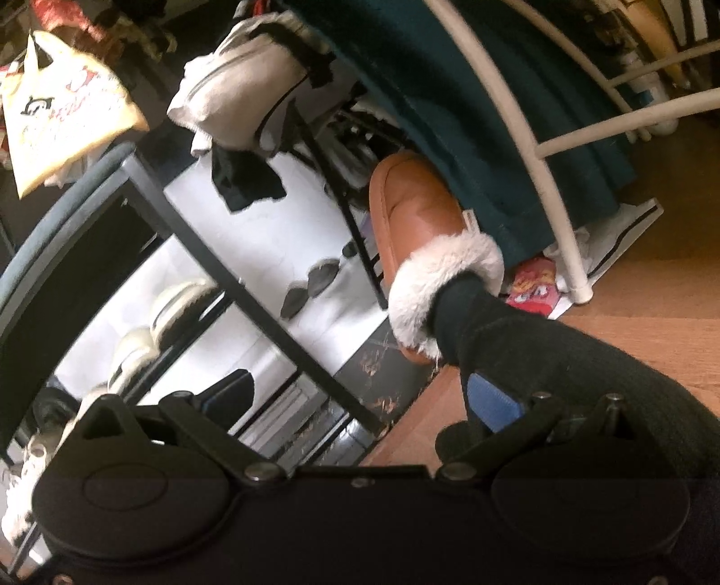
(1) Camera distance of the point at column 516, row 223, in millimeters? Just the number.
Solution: 361
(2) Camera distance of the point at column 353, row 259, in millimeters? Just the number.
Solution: 1534
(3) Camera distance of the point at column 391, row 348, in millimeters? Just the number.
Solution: 571
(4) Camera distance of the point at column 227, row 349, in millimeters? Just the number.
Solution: 1607
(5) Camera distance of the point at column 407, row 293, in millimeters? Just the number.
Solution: 344
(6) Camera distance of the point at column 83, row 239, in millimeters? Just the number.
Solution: 294
